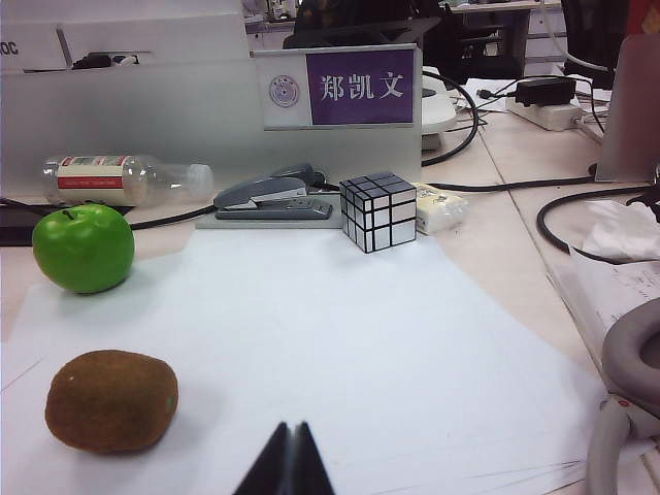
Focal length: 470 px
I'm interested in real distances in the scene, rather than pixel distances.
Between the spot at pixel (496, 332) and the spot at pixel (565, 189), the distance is 29.7 cm.
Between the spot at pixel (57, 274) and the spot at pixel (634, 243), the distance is 50.5 cm.
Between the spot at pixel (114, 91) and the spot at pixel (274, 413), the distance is 47.7 cm.
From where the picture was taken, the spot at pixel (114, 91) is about 58.5 cm away.
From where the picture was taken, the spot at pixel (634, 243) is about 41.5 cm away.
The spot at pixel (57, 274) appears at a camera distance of 40.8 cm.
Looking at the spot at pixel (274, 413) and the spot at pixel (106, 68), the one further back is the spot at pixel (106, 68).
